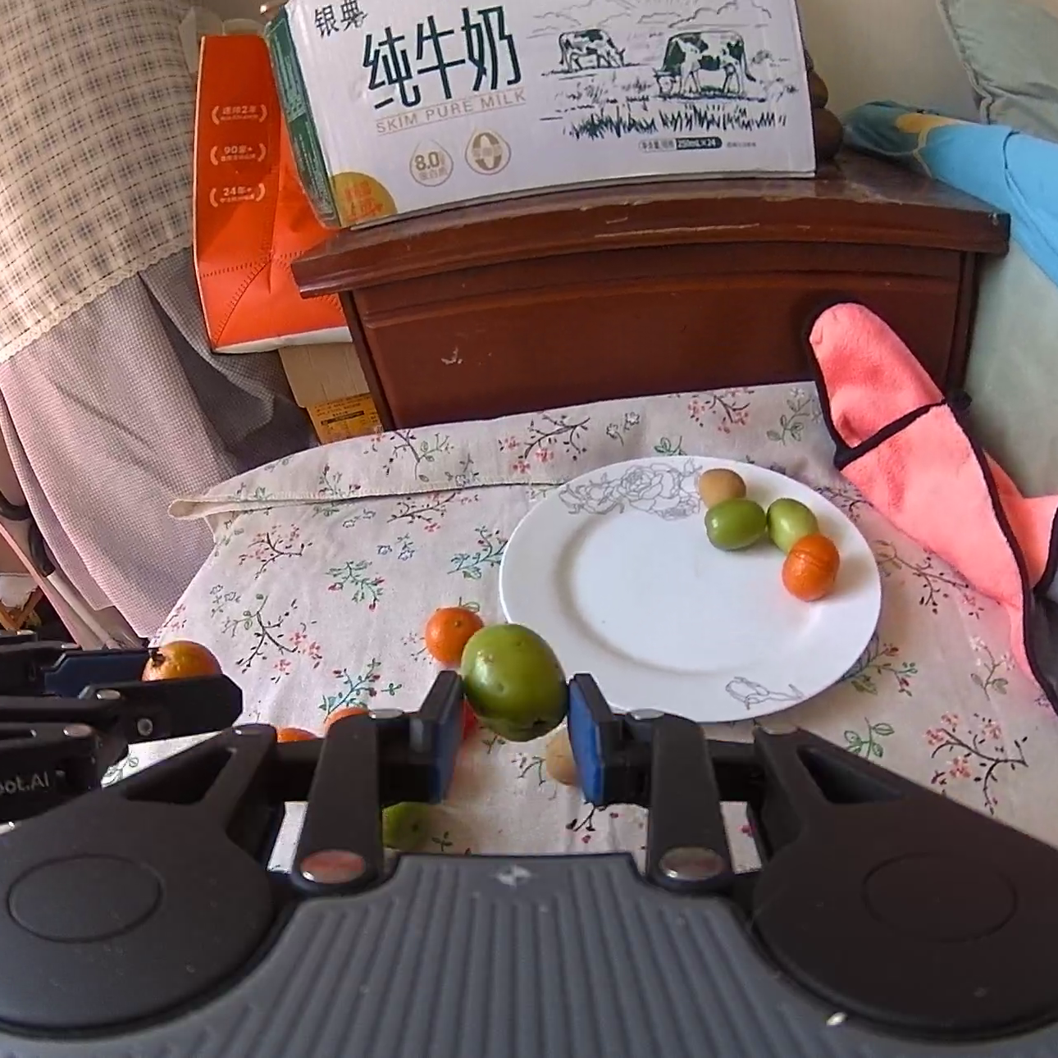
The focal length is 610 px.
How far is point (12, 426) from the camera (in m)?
0.51
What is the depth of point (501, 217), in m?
0.33
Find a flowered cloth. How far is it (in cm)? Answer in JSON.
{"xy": [339, 544], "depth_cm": 40.6}
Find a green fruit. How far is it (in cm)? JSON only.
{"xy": [513, 674], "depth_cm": 13.8}
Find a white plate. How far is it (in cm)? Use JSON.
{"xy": [613, 571], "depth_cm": 33.1}
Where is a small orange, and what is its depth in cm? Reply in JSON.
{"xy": [449, 630], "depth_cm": 29.5}
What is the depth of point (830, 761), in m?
0.08
